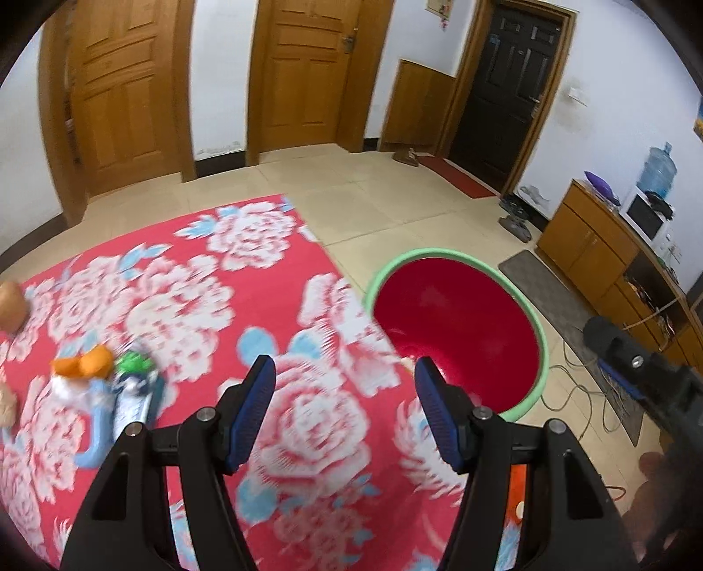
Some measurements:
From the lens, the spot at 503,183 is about 2.04 m away.
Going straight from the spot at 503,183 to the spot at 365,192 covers 1.45 m.
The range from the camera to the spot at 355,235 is 1.26 m.
